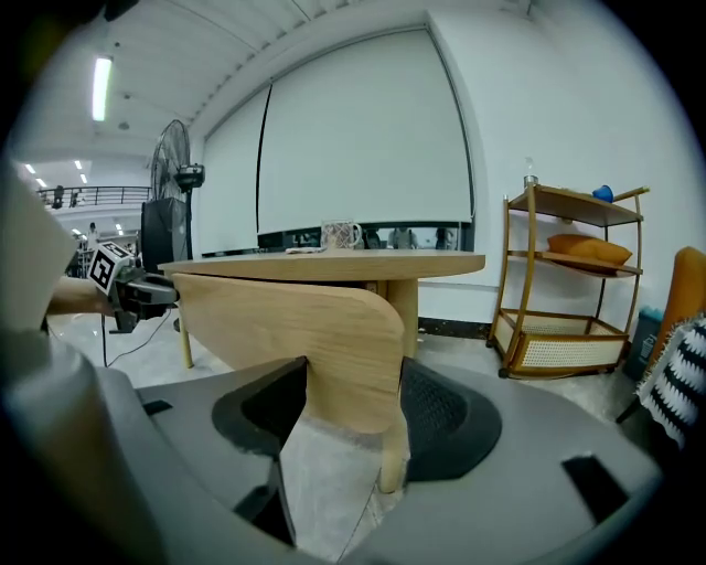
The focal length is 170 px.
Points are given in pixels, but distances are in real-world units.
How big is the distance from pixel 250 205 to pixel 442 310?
1.83 metres

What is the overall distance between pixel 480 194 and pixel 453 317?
0.66m

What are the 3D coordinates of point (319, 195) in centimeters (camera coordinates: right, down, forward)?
(-24.9, -61.7, 113.7)

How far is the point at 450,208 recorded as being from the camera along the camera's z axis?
844 mm

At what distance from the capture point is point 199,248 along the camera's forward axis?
2035 mm

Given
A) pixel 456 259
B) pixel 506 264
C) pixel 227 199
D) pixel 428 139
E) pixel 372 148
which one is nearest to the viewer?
pixel 456 259

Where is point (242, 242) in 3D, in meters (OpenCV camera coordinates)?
(-1.185, -0.399, 1.565)

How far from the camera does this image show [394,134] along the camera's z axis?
858mm

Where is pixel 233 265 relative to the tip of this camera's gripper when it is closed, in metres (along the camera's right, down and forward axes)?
(-0.096, -0.065, 0.018)

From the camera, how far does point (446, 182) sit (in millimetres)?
821

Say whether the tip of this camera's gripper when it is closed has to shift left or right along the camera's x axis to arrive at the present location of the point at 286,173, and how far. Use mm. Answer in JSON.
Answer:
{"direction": "left", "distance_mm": 557}

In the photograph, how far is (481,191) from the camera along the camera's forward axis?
2.205ft

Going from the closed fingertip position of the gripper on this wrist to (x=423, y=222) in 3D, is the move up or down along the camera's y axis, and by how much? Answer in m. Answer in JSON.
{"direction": "up", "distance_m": 0.407}

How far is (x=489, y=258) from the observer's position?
0.65 m

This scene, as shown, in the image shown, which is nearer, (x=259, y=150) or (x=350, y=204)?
(x=350, y=204)

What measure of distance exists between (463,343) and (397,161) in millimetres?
1110

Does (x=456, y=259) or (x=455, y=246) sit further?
(x=455, y=246)

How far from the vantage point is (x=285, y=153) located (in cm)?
118.1

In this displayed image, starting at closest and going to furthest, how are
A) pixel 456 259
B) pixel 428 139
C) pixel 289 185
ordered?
1. pixel 456 259
2. pixel 428 139
3. pixel 289 185

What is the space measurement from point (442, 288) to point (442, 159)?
0.77 meters

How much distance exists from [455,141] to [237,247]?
2.14 meters

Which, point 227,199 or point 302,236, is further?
point 227,199

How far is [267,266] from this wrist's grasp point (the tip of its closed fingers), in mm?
84

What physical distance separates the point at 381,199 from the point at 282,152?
1.01 metres

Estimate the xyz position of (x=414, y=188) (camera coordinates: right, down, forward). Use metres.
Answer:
(0.368, -0.552, 0.898)

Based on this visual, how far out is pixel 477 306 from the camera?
703 mm

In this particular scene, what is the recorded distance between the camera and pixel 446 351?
67.7 cm
